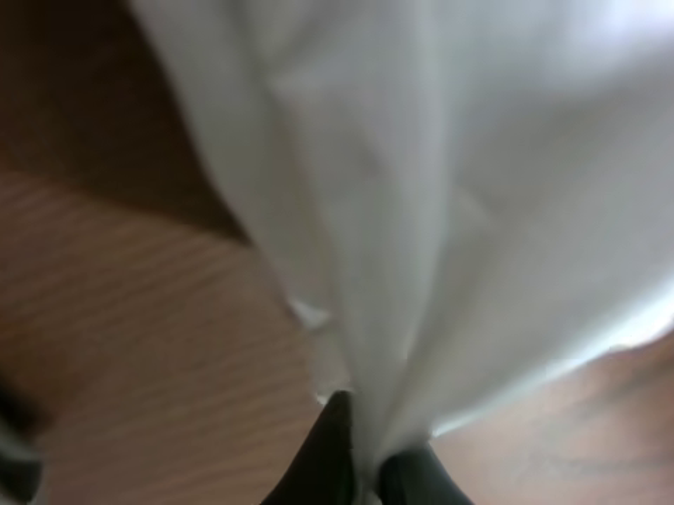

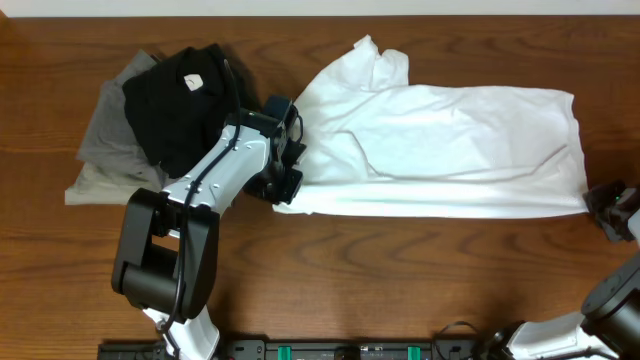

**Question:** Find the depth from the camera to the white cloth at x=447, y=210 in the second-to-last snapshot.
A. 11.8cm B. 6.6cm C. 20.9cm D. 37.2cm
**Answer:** A. 11.8cm

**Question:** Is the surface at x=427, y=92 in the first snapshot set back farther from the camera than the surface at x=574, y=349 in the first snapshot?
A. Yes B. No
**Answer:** B. No

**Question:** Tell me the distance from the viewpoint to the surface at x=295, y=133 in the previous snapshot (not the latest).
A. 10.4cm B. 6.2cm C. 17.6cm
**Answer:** A. 10.4cm

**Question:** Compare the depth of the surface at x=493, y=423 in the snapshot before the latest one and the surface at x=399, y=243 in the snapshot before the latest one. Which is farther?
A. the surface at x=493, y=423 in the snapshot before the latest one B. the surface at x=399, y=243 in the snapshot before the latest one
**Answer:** A. the surface at x=493, y=423 in the snapshot before the latest one

